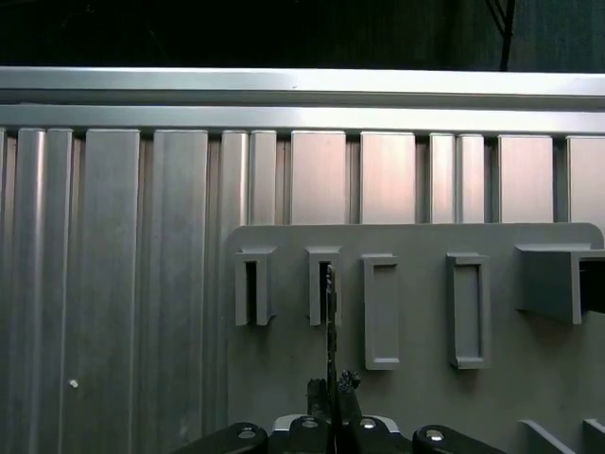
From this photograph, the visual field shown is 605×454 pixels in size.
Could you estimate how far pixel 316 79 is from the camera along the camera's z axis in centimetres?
21.1

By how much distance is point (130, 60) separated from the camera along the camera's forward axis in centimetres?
103.3

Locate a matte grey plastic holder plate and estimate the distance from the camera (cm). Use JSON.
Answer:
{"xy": [425, 396], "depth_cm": 20.2}

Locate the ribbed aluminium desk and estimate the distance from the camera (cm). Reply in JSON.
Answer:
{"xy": [113, 283], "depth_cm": 21.0}

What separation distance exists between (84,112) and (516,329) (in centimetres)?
27.1

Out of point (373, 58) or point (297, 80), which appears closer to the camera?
point (297, 80)

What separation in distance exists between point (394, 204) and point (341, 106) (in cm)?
6.4

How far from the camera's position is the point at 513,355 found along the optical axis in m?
0.203

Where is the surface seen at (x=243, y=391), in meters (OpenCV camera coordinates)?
(-0.031, 0.087, 0.203)

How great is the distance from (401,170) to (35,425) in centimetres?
25.1

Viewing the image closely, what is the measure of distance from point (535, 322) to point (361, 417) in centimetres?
14.2

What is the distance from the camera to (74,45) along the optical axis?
1035mm

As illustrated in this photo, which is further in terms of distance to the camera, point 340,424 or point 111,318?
point 111,318

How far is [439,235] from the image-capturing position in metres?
0.204

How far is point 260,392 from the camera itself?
203 mm

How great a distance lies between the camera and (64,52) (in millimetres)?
1034

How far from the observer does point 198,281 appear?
0.690 ft

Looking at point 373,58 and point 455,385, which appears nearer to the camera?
point 455,385

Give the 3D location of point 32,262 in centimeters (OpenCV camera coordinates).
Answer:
(-15.2, 1.7, 21.0)
